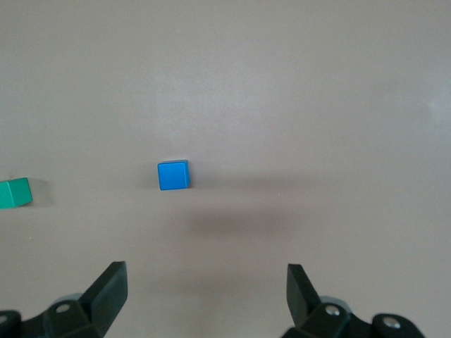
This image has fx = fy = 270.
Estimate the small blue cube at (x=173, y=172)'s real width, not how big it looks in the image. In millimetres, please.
To grasp the small blue cube at (x=173, y=172), the gripper must open about 55 mm.
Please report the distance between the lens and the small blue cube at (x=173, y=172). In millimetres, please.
The z-distance from the camera to the small blue cube at (x=173, y=172) is 497 mm.
